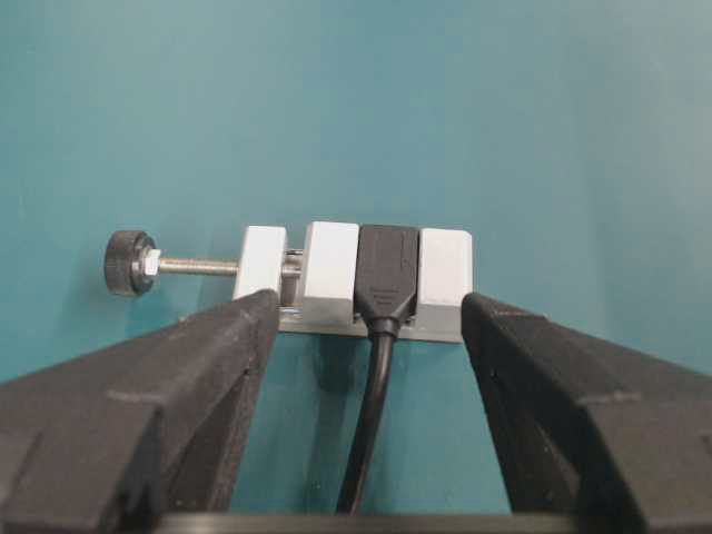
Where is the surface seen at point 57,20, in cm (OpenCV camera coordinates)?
(-10.6, -9.1, 26.2)

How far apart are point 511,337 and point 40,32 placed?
0.22 m

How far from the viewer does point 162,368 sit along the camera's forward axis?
3.57 inches

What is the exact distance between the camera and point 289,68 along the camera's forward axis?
0.812 ft

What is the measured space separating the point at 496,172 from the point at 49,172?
140 mm

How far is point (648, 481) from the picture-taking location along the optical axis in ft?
0.22

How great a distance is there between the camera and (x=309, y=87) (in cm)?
24.2

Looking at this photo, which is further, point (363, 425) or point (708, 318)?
point (708, 318)

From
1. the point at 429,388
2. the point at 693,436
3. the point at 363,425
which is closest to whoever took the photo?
the point at 693,436

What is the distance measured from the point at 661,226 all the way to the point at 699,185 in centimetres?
2.3

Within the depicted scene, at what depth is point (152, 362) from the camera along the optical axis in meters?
0.09

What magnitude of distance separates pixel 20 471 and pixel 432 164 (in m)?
0.17

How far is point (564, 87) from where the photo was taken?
0.24 meters

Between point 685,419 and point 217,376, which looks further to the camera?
point 217,376

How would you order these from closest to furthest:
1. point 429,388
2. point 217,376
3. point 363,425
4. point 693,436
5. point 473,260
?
point 693,436
point 217,376
point 363,425
point 429,388
point 473,260

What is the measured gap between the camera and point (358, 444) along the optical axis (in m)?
0.16

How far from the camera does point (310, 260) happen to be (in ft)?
0.57

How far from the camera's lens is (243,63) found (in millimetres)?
249

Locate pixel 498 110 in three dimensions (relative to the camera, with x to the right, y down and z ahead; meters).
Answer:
(0.052, -0.051, 0.237)

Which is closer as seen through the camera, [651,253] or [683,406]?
[683,406]

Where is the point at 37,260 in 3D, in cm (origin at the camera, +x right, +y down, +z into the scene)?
(-8.8, -0.1, 20.3)
